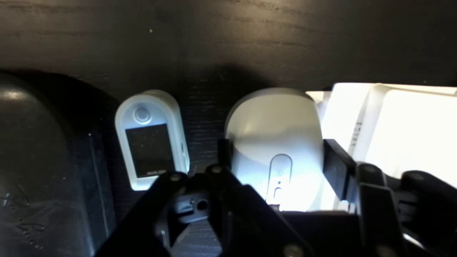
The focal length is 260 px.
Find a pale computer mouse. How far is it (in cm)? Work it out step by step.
Location: (273, 134)
Edge pixels: (274, 87), (274, 205)
Apparent span = 205 - 87 = 118 px
Real span ~ 7.4 cm
Depth = focal length * real span / apparent span = 260 * 7.4 / 118 = 16.3 cm
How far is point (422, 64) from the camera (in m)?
0.19
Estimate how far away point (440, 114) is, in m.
0.18
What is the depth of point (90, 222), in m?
0.16
